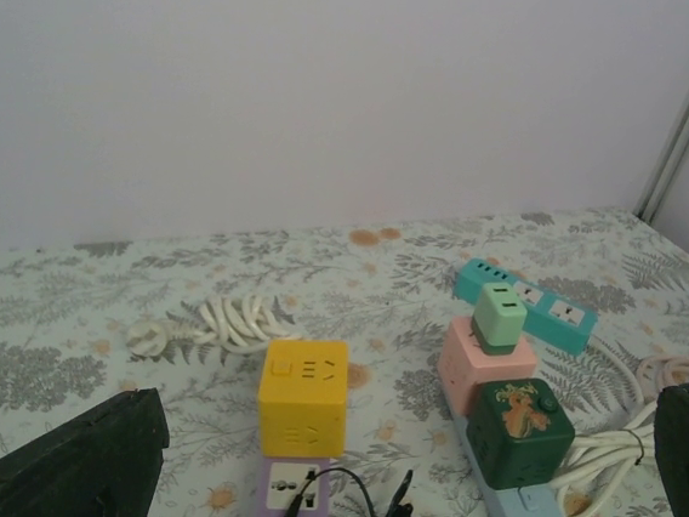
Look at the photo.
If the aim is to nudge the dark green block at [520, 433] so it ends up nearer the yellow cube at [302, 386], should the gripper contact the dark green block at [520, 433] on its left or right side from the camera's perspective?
right

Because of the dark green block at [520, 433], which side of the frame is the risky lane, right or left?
right

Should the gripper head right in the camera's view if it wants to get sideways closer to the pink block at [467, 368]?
yes

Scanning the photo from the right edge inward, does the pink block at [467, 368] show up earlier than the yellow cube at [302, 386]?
yes

